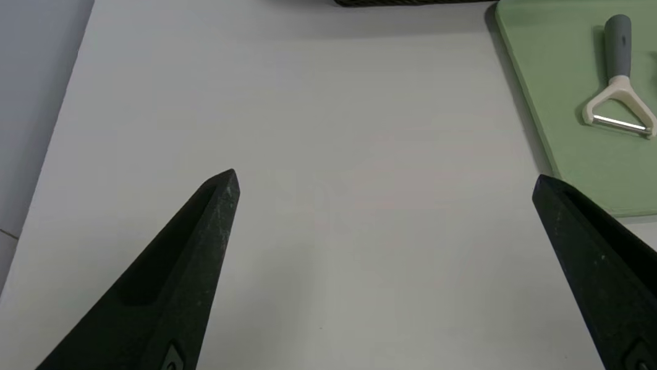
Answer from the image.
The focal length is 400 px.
Prompt: What is the depth value of pixel (33, 80), in inches?
Response: 14.0

Prompt: What is the depth value of pixel (410, 302), in inches?
Response: 10.9

Prompt: What is the depth value of pixel (407, 197), in inches?
Response: 12.5

Prompt: What is the depth value of pixel (241, 324), in inches?
Response: 10.8

Prompt: What is the depth value of pixel (130, 362), in inches?
Response: 2.5

